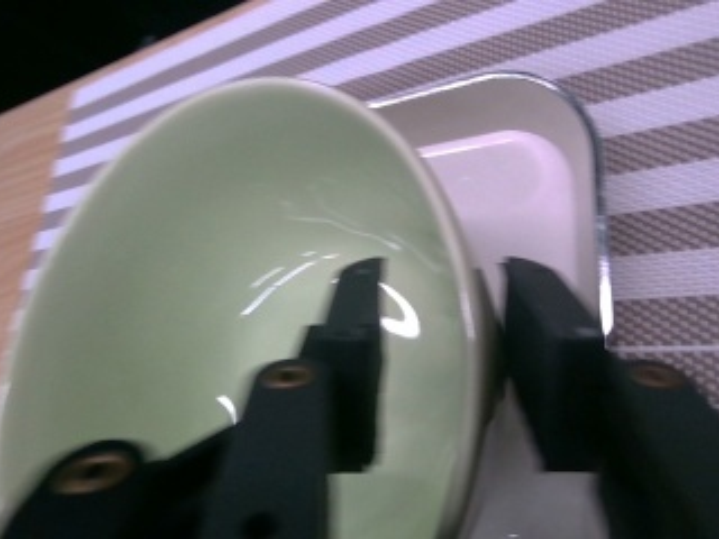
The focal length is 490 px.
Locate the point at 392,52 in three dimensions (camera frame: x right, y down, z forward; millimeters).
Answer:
(12, -81, 182)

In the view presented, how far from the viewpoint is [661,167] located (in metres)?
0.119

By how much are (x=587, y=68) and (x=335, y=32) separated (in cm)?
10.7

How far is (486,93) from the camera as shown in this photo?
13.6cm

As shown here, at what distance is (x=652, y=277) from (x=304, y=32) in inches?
6.81

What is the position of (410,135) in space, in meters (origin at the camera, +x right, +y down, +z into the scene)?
(0.017, -0.043, 0.158)

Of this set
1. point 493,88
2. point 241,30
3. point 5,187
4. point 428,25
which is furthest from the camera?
point 5,187

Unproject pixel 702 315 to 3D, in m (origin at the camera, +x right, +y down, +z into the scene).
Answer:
(0.080, 0.011, 0.106)

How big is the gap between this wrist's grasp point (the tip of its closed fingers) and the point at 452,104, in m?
0.065

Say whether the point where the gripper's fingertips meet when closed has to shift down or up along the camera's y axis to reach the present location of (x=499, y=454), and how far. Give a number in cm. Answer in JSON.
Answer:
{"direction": "down", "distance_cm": 3.9}

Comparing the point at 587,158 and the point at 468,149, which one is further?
the point at 468,149

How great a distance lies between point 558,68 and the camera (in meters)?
0.143

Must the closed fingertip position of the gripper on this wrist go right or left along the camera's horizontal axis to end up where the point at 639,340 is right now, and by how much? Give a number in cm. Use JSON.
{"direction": "right", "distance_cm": 4.9}

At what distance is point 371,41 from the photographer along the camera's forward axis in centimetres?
18.9

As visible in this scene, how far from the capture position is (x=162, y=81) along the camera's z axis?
26.5 centimetres

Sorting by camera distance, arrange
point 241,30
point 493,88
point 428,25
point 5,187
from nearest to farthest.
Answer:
point 493,88
point 428,25
point 241,30
point 5,187

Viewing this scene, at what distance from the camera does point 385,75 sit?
18.1 cm

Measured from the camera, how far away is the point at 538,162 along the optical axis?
5.32 inches

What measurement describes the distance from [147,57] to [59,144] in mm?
81

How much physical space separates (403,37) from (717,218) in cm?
12.5

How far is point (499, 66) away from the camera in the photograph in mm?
155

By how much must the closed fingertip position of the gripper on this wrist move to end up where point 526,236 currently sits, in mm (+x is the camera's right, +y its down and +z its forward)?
(27, -15, 21)

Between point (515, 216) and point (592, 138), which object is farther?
point (515, 216)

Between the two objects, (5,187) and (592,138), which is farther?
(5,187)

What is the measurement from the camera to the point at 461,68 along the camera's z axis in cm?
16.3

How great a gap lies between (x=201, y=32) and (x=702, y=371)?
0.874 feet

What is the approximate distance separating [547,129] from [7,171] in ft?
1.156
